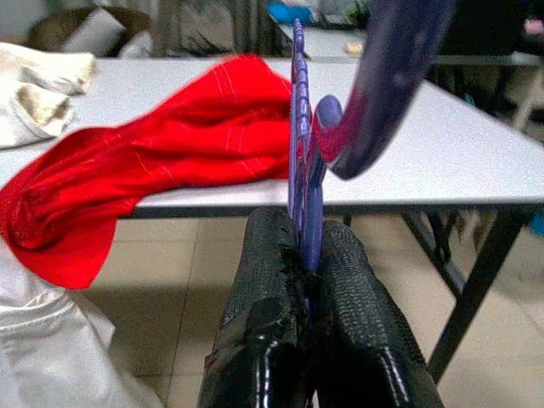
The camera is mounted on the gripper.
Ranking pixel 418,190 and pixel 280,115 by distance from the camera, which comes out farther? It's pixel 280,115.
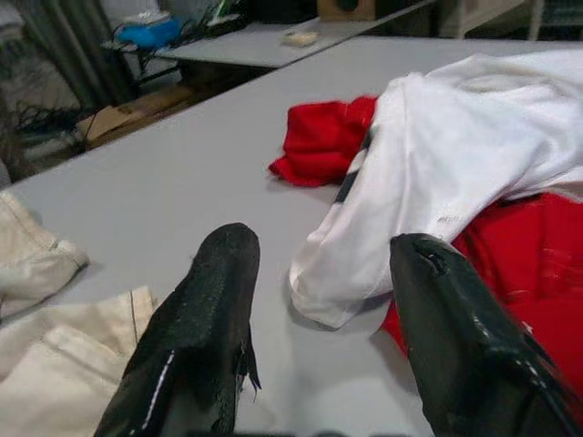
Ranking pixel 424,287 and pixel 76,290 by distance from the camera, which comes out farther? It's pixel 76,290.
